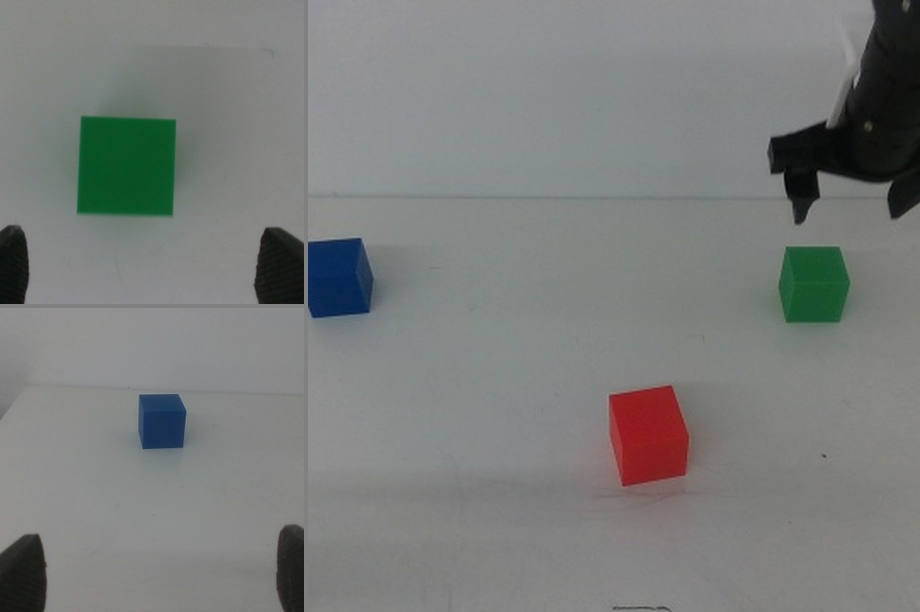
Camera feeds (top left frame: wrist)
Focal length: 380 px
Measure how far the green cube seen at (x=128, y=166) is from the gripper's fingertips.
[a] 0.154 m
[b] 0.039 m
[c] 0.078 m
c
